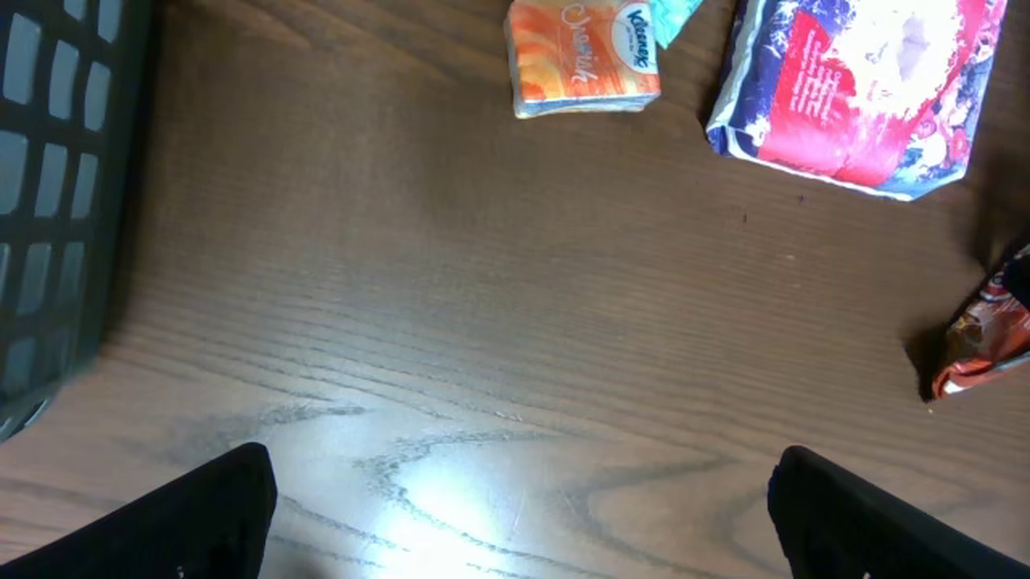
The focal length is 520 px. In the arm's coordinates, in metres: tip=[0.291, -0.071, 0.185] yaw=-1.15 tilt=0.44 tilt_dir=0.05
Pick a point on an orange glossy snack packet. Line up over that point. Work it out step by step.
Orange glossy snack packet: at (581, 42)
Spot straight below the gripper: (455, 332)
Offset right in the picture ~ 0.059 m
Offset up in the picture ~ 0.148 m
Picture right, in the arm's axes = (cos(yaw), sin(yaw)) = (cos(-1.15), sin(-1.15)) = (0.408, -0.913)
Picture up, in the arm's axes = (-sin(yaw), cos(yaw)) = (0.913, 0.408)
Move = offset right * picture right + offset up * picture up = 0.059 * (0.408, -0.913) + 0.148 * (0.913, 0.408) = (0.159, 0.007) m
Target = tip + move = (0.291, -0.071) + (0.159, 0.007) = (0.450, -0.064) m
Distance to move = sqrt(0.159**2 + 0.007**2) = 0.159 m
Lined up before the move (within 0.02 m)? 0.159 >= 0.02, so no
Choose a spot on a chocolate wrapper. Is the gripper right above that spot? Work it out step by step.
Chocolate wrapper: at (988, 332)
Spot straight below the gripper: (455, 332)
Offset right in the picture ~ 0.325 m
Offset up in the picture ~ 0.000 m
Picture right, in the arm's axes = (cos(yaw), sin(yaw)) = (cos(-1.15), sin(-1.15)) = (0.408, -0.913)
Picture up, in the arm's axes = (-sin(yaw), cos(yaw)) = (0.913, 0.408)
Move = offset right * picture right + offset up * picture up = 0.325 * (0.408, -0.913) + 0.000 * (0.913, 0.408) = (0.133, -0.297) m
Target = tip + move = (0.291, -0.071) + (0.133, -0.297) = (0.424, -0.368) m
Distance to move = sqrt(0.133**2 + (-0.297)**2) = 0.325 m
Lined up (within 0.02 m)? 0.325 >= 0.02, so no
